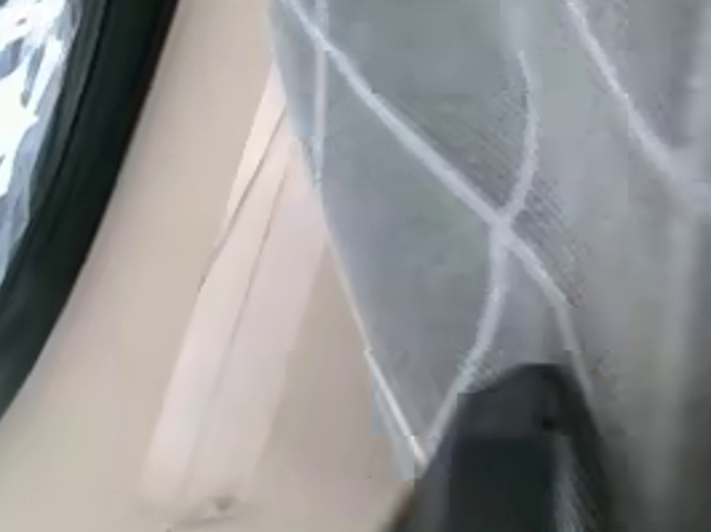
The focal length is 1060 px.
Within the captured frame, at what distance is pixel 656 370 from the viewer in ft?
0.23

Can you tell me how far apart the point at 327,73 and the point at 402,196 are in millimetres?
17

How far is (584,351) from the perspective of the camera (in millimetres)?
87

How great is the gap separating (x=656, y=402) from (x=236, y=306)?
0.642 ft

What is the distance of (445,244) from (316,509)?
10.1cm

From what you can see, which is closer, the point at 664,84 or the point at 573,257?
the point at 664,84

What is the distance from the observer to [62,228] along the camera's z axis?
0.36 m

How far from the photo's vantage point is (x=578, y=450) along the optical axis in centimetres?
8.3

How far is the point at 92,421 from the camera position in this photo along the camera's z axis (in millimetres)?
309

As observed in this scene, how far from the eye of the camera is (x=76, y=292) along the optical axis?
36.0 centimetres

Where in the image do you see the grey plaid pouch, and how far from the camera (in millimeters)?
(597, 65), 70 millimeters

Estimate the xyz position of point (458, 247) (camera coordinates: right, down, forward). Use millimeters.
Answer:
(11, -2, 115)

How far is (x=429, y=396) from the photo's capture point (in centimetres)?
12.8

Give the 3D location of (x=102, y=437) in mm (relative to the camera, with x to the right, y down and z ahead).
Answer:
(-67, 46, 298)

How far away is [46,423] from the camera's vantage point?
1.108 feet

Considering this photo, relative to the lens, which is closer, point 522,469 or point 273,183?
point 522,469

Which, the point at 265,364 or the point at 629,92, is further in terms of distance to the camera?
the point at 265,364
